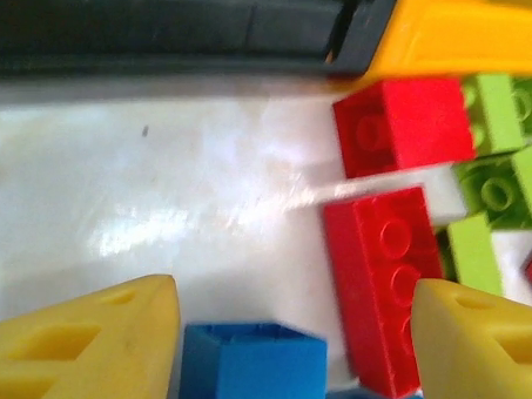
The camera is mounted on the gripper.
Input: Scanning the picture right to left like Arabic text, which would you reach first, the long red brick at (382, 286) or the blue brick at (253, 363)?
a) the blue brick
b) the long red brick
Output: b)
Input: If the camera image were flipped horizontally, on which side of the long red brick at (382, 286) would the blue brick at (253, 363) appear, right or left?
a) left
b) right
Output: b)
